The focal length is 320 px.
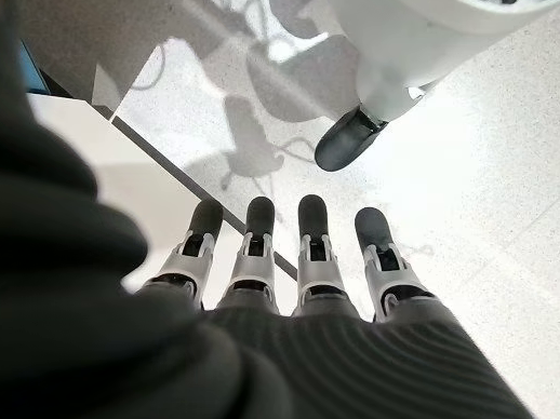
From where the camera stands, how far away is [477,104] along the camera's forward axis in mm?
501

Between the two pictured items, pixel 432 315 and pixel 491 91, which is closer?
pixel 432 315

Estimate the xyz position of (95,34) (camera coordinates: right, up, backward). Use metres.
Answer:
(-0.320, 0.306, -0.544)

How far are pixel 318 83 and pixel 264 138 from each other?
0.393ft

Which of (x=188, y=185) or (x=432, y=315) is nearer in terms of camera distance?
(x=432, y=315)

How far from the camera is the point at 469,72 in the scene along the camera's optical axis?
49.8cm

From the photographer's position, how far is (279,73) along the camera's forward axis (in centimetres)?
51.9

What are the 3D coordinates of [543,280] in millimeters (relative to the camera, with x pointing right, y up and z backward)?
(395, -107, -505)

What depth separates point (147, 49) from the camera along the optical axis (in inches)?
21.21

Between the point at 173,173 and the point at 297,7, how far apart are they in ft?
1.08

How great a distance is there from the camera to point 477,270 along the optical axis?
0.52 m

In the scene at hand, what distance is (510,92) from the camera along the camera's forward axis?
492 mm

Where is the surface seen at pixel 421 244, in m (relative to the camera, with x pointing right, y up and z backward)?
(0.223, -0.056, -0.526)

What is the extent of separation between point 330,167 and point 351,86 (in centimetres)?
12.7

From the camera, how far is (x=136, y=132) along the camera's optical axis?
0.56 m

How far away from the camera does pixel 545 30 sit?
47.3cm

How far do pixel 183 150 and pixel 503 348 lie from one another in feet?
2.00

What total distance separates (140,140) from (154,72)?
119 mm

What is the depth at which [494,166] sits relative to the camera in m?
0.50

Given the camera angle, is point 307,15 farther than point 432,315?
Yes

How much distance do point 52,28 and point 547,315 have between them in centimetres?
94.7
